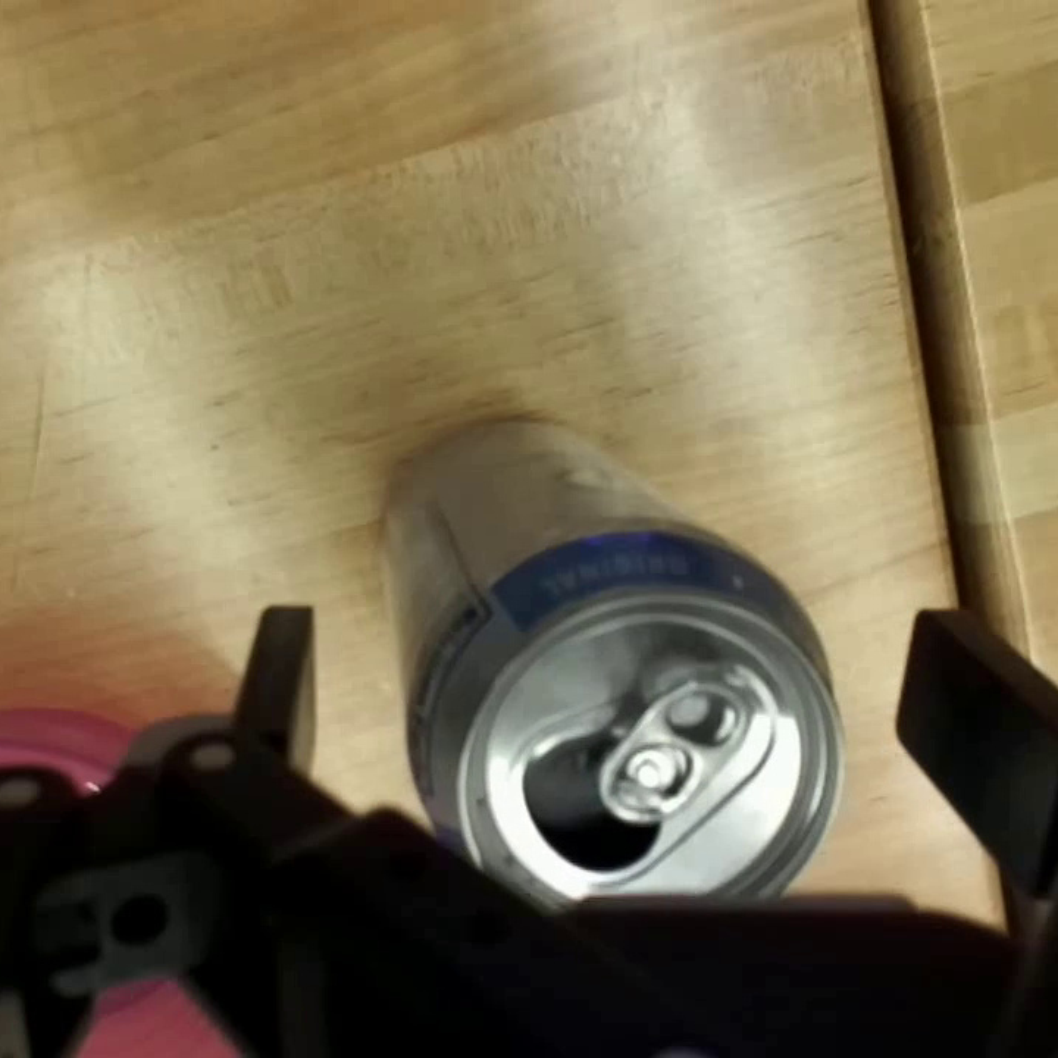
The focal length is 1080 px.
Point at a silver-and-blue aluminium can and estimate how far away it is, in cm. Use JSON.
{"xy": [625, 736], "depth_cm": 15.3}
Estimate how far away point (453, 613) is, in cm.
16.8
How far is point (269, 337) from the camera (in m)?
0.25
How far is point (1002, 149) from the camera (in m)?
0.26
